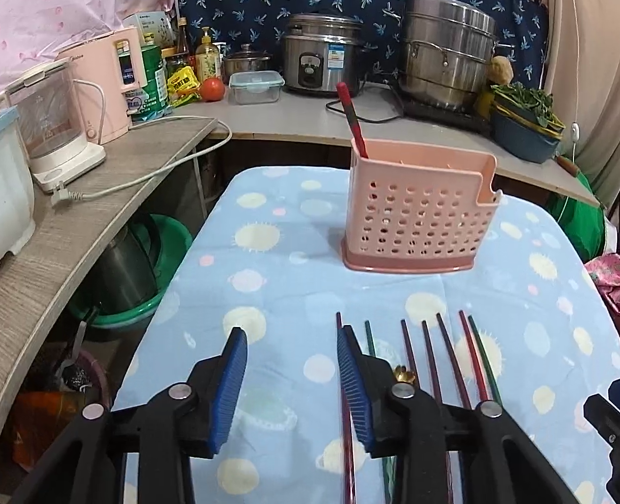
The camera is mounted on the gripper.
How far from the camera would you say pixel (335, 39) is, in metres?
Depth: 0.688 metres.
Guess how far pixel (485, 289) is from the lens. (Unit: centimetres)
It's about 34.7 centimetres away.
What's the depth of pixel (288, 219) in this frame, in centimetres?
About 44.0 centimetres from the camera.
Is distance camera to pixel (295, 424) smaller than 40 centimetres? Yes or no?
yes
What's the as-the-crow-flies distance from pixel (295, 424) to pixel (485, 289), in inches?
Around 11.3 inches.
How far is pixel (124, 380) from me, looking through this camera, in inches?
9.6 inches or so.
